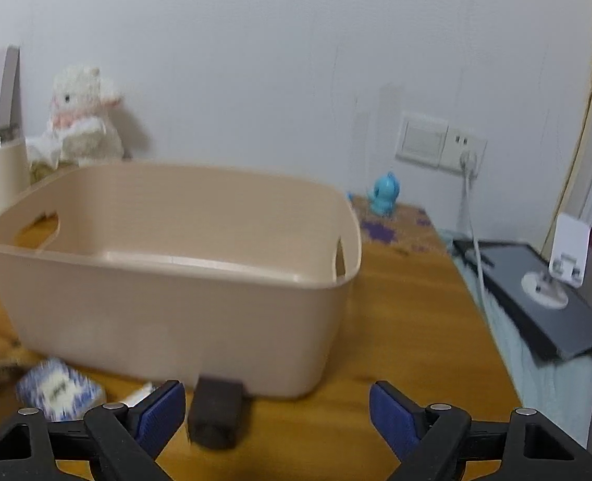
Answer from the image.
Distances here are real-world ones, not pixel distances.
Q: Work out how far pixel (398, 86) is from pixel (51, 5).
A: 68.7cm.
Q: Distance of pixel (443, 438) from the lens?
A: 7.4cm.
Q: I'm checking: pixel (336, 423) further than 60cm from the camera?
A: No.
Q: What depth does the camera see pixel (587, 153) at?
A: 63.2cm.
